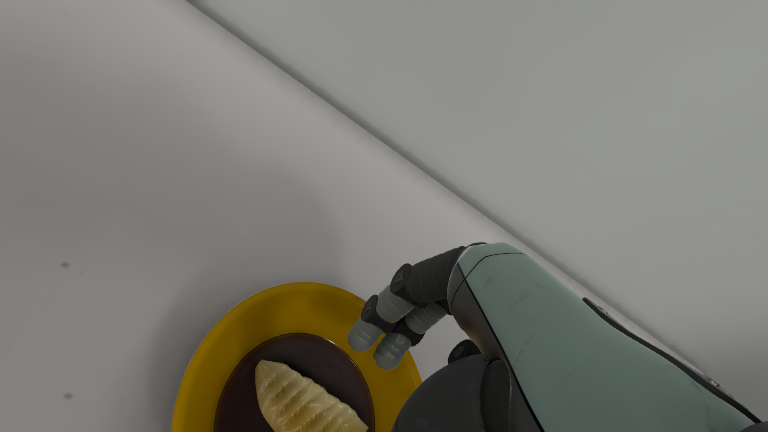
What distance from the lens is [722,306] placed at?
0.543 meters

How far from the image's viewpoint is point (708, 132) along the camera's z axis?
37.0cm

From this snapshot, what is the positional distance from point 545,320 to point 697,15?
13.73 inches

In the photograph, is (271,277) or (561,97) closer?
(271,277)

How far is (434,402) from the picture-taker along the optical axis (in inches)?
3.74

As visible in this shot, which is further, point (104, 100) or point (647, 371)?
point (104, 100)

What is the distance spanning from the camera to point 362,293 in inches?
12.09

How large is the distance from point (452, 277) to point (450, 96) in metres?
0.293

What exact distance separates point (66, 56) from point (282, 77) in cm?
16.8

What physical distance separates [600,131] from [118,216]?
0.411m

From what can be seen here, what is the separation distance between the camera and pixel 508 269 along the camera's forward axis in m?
0.116

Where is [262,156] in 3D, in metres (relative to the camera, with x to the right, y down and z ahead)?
(-0.098, -0.048, 0.316)

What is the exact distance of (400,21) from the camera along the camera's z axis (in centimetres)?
34.5

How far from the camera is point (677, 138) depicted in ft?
1.246

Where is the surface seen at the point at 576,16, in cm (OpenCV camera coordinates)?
(15.7, -16.3, 32.0)

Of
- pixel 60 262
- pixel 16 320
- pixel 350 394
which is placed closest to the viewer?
pixel 16 320

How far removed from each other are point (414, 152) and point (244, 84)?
19.1cm

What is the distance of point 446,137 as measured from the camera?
16.60 inches

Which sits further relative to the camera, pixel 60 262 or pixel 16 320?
pixel 60 262

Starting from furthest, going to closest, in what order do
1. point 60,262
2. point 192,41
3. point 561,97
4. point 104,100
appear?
point 561,97
point 192,41
point 104,100
point 60,262

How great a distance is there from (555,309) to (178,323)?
20.3 cm

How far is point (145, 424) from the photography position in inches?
7.40

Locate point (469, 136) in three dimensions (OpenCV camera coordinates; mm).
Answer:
(91, -85, 416)
